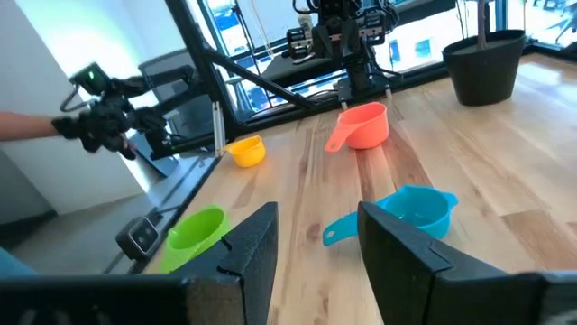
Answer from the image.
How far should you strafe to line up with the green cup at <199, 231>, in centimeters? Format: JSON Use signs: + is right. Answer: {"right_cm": -14.0}
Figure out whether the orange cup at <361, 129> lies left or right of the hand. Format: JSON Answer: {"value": "right"}
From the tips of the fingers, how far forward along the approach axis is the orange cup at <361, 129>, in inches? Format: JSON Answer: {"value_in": 14.6}
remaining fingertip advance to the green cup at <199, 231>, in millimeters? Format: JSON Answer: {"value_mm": 244}
